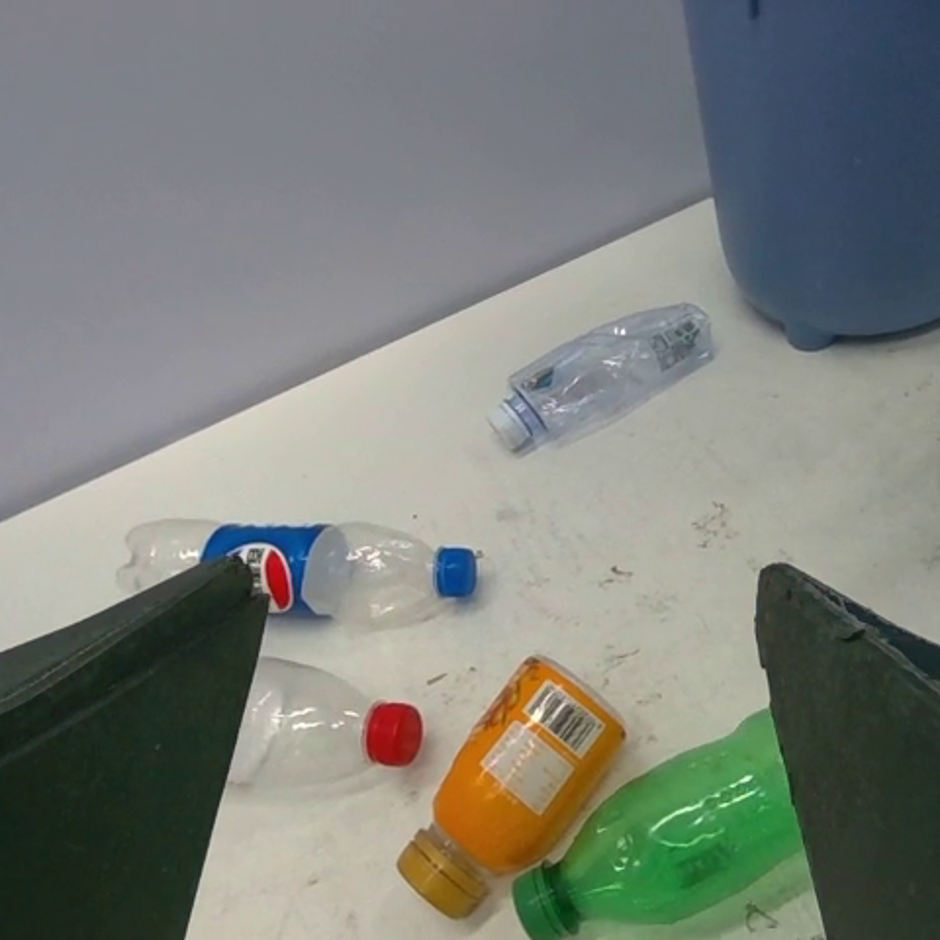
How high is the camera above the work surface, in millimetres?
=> 408 mm
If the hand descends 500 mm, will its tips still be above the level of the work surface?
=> no
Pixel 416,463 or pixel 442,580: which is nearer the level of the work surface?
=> pixel 416,463
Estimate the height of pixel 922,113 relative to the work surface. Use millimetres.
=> 178 mm
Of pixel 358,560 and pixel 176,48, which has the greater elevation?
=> pixel 176,48
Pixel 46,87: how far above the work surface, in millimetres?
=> 278 mm
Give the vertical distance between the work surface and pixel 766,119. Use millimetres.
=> 178 mm
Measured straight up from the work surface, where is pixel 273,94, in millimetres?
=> 223 mm
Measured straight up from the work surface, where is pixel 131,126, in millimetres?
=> 238 mm
